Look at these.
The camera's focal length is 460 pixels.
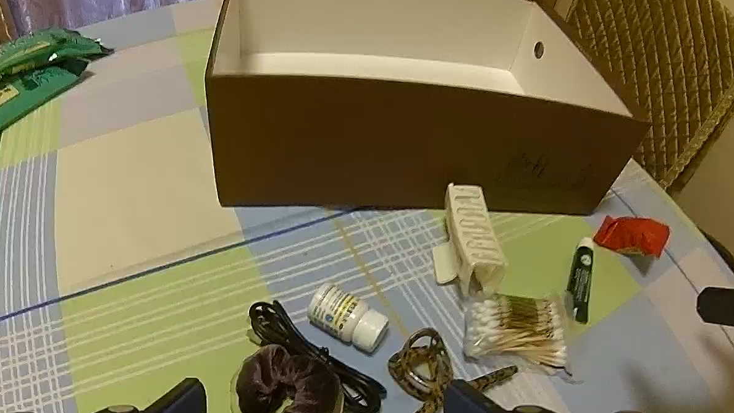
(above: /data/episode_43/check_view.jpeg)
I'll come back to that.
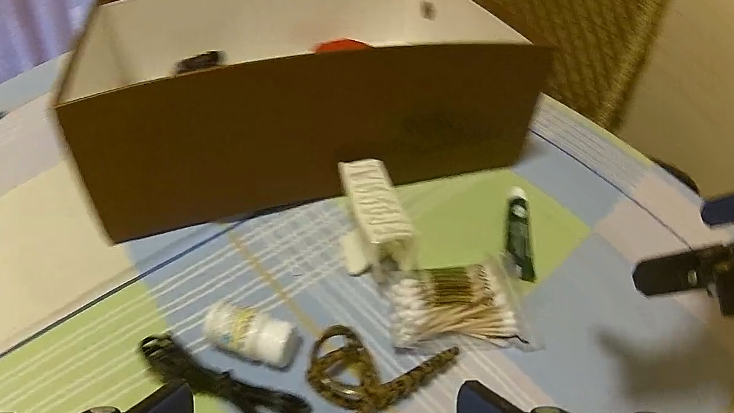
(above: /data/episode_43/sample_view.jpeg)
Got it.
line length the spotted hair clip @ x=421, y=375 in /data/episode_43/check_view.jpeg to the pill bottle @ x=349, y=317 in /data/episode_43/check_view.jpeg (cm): 5.7
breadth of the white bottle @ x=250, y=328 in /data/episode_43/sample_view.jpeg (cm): 2.8
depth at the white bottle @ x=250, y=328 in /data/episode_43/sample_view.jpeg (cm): 23.6
